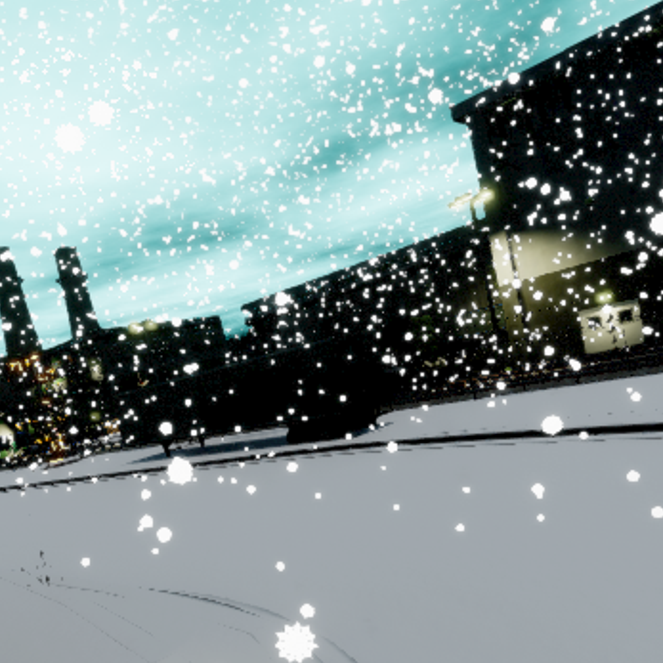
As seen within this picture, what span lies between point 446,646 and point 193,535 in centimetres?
831

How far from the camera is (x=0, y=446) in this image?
74.6 metres

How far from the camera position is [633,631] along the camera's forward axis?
5.55 metres

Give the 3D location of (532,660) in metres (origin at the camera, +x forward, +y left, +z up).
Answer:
(5.32, -1.83, -3.02)

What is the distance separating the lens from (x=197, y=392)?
87.9 ft

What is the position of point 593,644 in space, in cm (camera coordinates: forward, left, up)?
(542, -240, -290)

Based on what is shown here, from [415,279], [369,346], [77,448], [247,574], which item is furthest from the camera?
[77,448]

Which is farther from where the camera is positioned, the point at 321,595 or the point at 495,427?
the point at 495,427

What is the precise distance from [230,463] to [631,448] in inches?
592

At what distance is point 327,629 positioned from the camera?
22.1 feet

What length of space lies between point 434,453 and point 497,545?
8205 mm

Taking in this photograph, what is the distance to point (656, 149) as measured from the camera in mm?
34393

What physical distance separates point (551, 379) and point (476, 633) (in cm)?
2101

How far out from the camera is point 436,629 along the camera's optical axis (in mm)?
6255

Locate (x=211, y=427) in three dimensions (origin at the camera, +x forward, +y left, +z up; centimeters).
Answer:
(2649, 541, -437)

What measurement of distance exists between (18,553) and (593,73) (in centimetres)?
3552

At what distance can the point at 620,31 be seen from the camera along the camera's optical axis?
34216 millimetres

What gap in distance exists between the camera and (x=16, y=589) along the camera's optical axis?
1035cm

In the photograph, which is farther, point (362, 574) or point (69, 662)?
point (362, 574)

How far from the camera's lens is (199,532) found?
13.1 meters

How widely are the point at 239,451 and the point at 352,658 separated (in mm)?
19818

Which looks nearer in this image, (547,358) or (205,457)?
(205,457)

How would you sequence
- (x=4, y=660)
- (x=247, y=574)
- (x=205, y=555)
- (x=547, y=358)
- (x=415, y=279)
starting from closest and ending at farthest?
(x=4, y=660)
(x=247, y=574)
(x=205, y=555)
(x=547, y=358)
(x=415, y=279)
